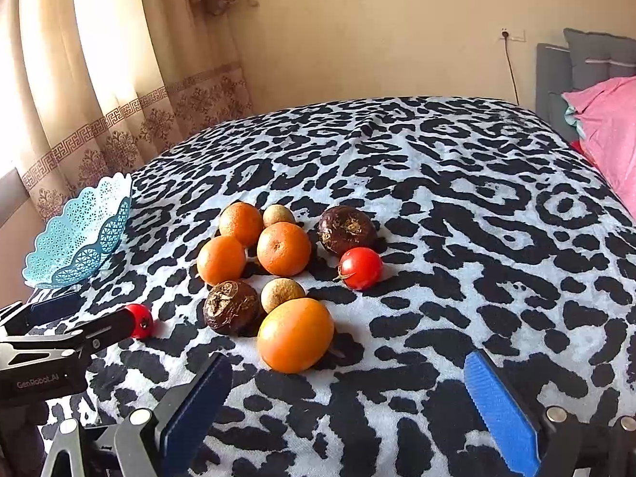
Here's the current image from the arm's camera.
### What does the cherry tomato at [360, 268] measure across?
Approximately 2.7 centimetres.

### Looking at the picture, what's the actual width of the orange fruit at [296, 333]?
Approximately 4.4 centimetres.

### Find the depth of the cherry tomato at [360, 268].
Approximately 18.5 centimetres.

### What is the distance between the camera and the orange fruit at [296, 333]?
Approximately 14.6 centimetres.

